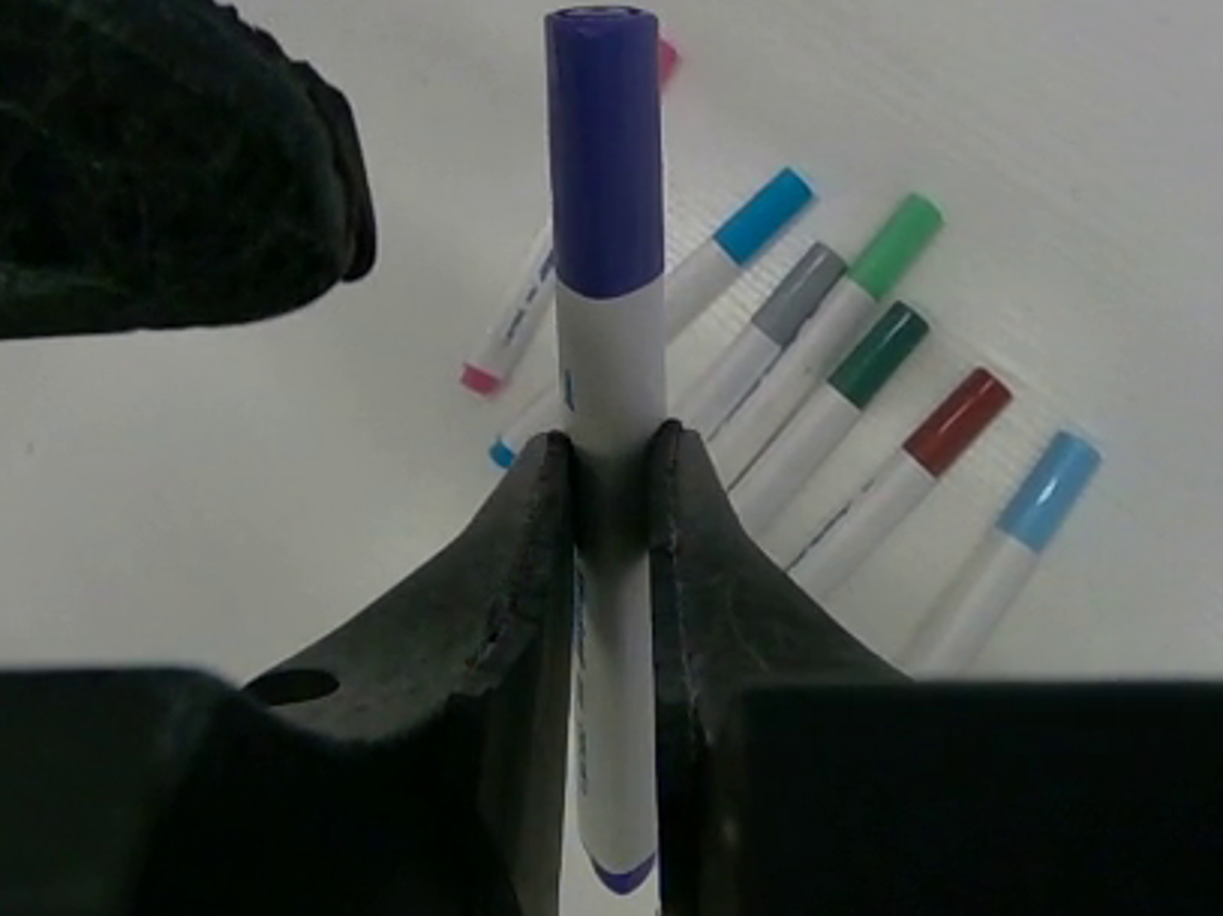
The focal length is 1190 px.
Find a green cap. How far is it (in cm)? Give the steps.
Location: (899, 328)
Edges: (844, 394), (916, 312)
Size in pixels = sqrt((916 - 844)^2 + (394 - 312)^2) = 109 px
Real size: about 2.9 cm
Depth = focal length * real size / size in pixels = 1190 * 2.9 / 109 = 31.7 cm
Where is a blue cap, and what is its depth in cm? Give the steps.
Location: (1032, 521)
Edges: (1019, 538), (1084, 441)
Size in pixels = sqrt((1084 - 1019)^2 + (538 - 441)^2) = 117 px
Real size: about 3.0 cm
Depth = focal length * real size / size in pixels = 1190 * 3.0 / 117 = 30.5 cm
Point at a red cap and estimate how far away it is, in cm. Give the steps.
Location: (978, 400)
Edges: (921, 461), (997, 379)
Size in pixels = sqrt((997 - 921)^2 + (461 - 379)^2) = 112 px
Real size: about 2.9 cm
Depth = focal length * real size / size in pixels = 1190 * 2.9 / 112 = 30.8 cm
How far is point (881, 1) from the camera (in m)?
0.346
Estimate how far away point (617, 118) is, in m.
0.124
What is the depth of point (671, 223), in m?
0.353
